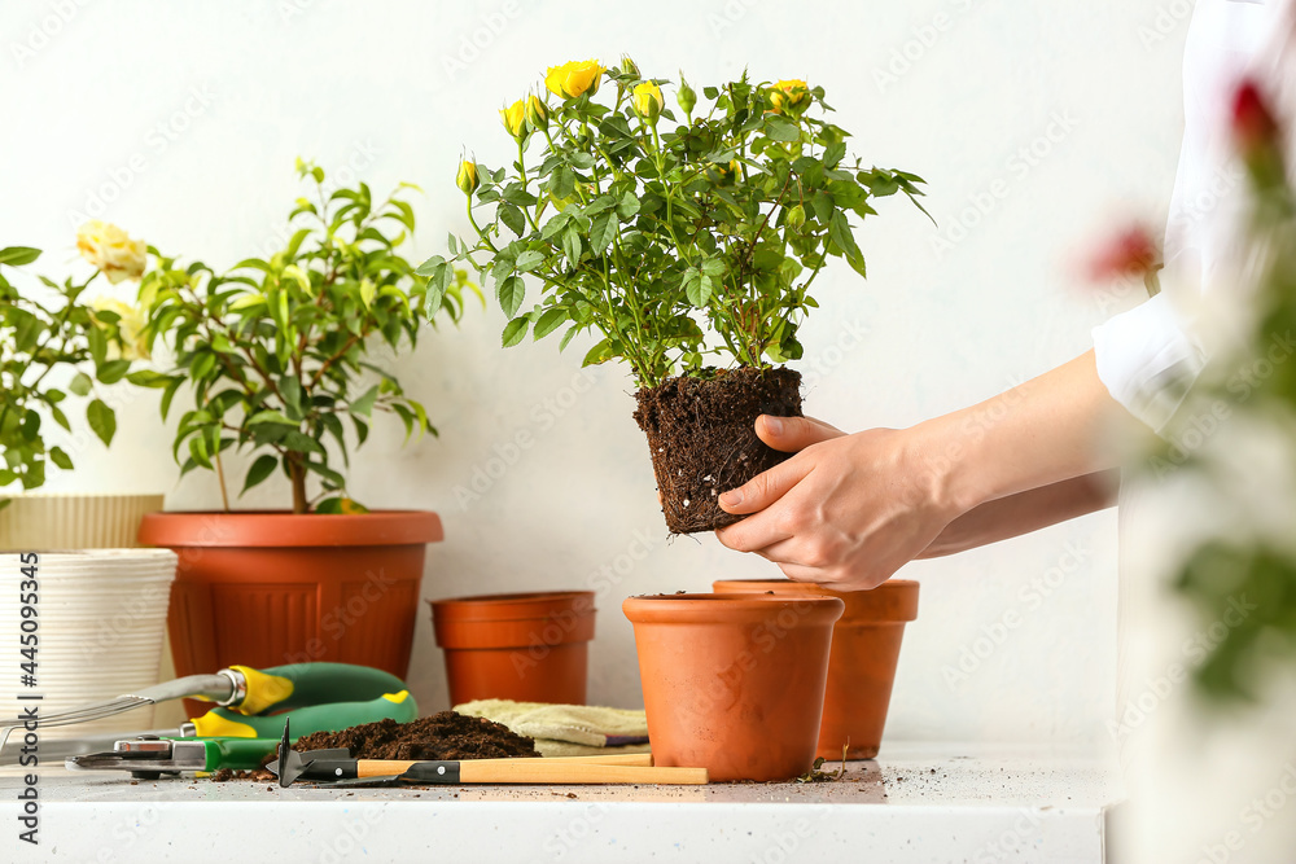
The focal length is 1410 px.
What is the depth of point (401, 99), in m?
1.17
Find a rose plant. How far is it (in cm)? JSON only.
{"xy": [673, 249], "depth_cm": 83.8}
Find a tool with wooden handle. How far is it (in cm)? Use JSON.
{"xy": [476, 770], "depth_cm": 80.0}
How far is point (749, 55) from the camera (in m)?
1.13
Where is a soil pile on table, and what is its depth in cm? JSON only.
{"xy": [425, 740], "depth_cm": 83.2}
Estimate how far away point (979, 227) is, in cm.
110.9
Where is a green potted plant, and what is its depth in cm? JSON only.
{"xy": [296, 434], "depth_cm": 107.6}
